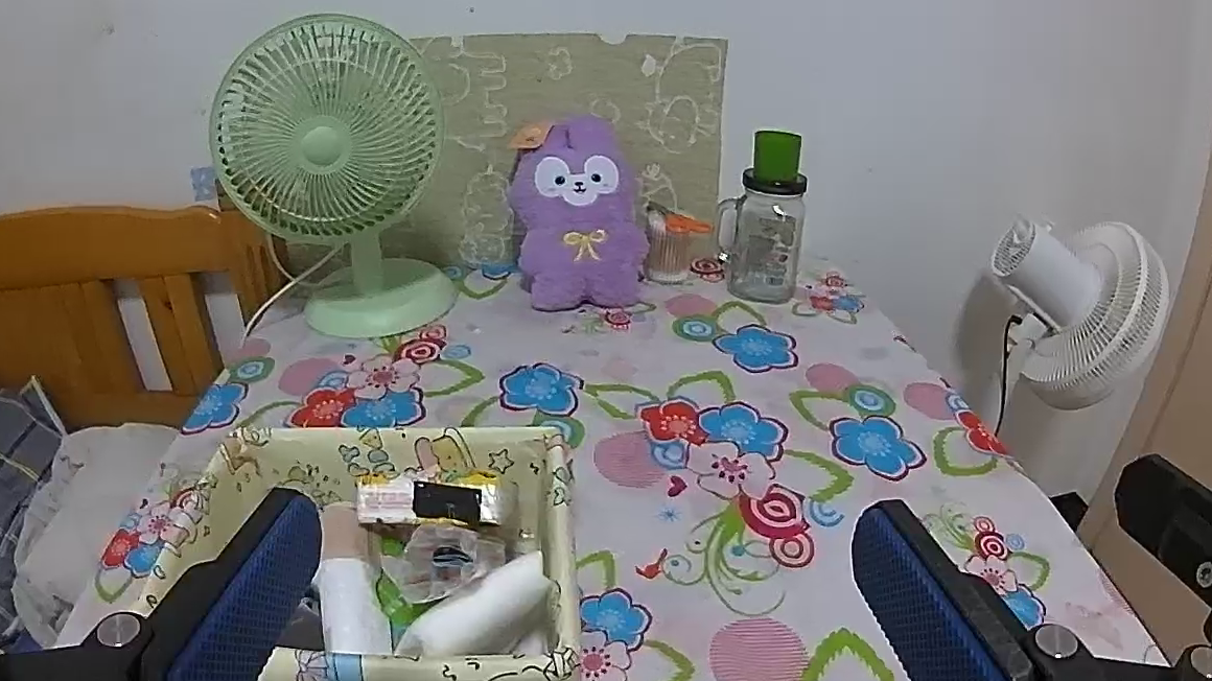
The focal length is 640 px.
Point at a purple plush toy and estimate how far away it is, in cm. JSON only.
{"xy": [573, 187], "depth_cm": 67.8}
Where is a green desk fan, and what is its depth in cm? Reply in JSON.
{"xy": [328, 111], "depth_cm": 49.8}
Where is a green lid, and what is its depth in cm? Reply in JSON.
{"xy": [775, 158], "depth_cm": 64.5}
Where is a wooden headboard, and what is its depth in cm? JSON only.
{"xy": [55, 266], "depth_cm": 70.2}
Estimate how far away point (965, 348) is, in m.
0.936
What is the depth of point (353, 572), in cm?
27.1
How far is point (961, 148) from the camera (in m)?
0.787
